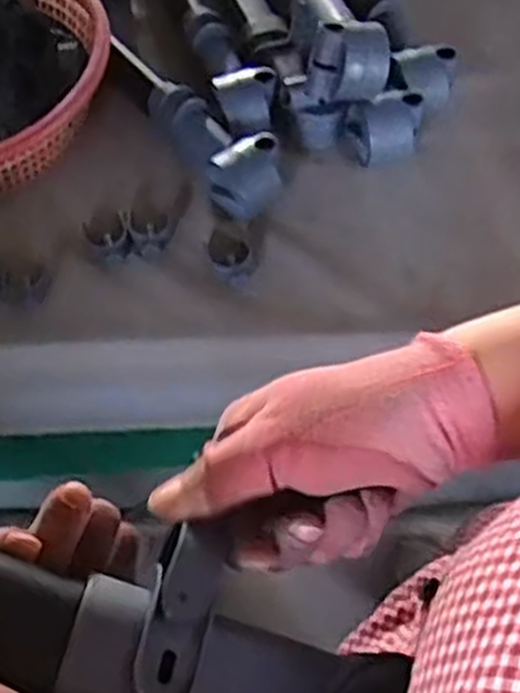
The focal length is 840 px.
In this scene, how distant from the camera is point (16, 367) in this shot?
2.490ft

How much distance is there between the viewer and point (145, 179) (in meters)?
0.82

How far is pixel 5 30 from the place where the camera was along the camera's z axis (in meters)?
0.83

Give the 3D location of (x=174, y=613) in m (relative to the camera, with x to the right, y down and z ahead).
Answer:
(-0.033, 0.101, 0.327)

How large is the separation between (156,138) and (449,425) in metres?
0.57

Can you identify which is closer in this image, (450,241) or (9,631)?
(9,631)

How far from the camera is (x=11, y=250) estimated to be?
77.0cm

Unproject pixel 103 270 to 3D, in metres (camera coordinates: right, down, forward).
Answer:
(-0.143, -0.070, 0.751)

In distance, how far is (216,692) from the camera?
1.056ft

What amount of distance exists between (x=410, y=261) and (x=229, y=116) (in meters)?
0.22

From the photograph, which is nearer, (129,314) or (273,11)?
(129,314)

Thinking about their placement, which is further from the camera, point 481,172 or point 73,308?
point 481,172

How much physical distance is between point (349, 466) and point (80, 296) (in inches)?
17.97

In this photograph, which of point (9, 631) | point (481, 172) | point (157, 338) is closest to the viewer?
point (9, 631)

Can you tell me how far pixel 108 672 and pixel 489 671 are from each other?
0.15 metres

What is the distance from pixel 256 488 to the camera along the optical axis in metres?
0.34

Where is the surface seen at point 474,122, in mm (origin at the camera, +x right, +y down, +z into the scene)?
(207, -219, 823)

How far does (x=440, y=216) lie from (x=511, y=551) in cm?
56.2

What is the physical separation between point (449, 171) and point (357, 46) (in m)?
0.16

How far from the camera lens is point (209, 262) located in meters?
0.75

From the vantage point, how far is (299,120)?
79.7 cm

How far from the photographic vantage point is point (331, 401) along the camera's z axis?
0.33m

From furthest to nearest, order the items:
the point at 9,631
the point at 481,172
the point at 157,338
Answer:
1. the point at 481,172
2. the point at 157,338
3. the point at 9,631
